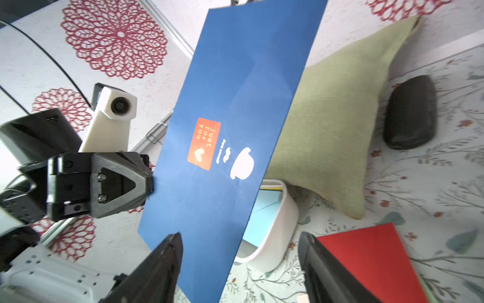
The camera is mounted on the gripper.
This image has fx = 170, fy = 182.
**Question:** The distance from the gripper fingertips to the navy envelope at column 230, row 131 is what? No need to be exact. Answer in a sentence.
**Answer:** The straight-line distance between the gripper tips and the navy envelope at column 230, row 131 is 7cm.

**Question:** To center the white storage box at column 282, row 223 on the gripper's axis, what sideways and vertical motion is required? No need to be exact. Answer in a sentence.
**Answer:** To line the gripper up with the white storage box at column 282, row 223 in its own frame, it should move 7cm to the right and 15cm down.

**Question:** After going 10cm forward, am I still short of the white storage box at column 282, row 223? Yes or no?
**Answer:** Yes

